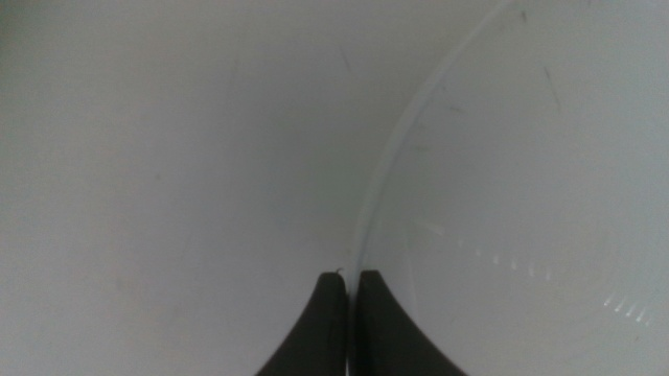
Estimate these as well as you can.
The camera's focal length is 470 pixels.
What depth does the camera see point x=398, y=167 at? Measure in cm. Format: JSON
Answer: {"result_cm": 14.1}
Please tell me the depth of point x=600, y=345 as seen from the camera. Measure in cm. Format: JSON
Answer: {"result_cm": 15.2}
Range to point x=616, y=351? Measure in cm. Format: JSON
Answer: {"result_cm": 15.4}
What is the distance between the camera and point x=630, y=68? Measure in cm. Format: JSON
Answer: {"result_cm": 13.5}
